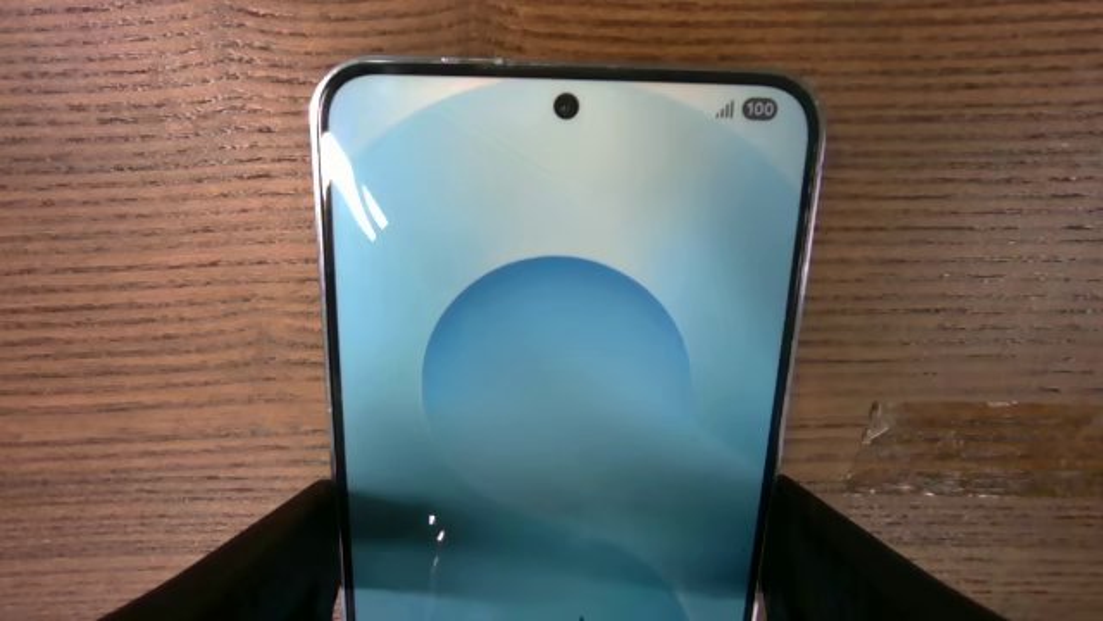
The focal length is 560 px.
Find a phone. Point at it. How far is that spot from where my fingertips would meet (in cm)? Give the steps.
Where the fingertips would meet: at (547, 509), depth ≈ 9.5 cm
Phone: at (569, 206), depth ≈ 7.4 cm
Ahead = object depth - fingertip depth = 7.4 - 9.5 = -2.1 cm
Right of the fingertips ≈ 0.3 cm
Down from the fingertips ≈ -4.8 cm
Distance = √(ahead² + right² + down²) = √((-2.1)² + 0.3² + (-4.8)²) = 5.2 cm
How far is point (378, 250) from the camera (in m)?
0.07
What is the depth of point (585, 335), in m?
0.08
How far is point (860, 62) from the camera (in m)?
0.08
